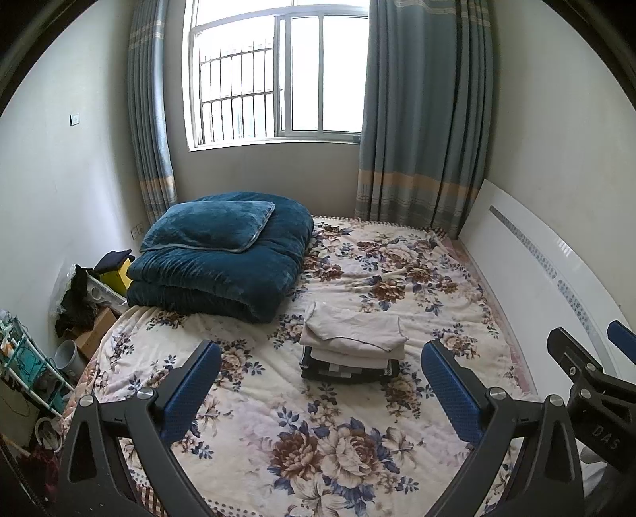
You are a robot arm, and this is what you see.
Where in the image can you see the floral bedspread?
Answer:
<338, 441>
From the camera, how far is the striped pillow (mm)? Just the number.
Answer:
no striped pillow in view
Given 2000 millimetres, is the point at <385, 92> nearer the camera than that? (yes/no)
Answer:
yes
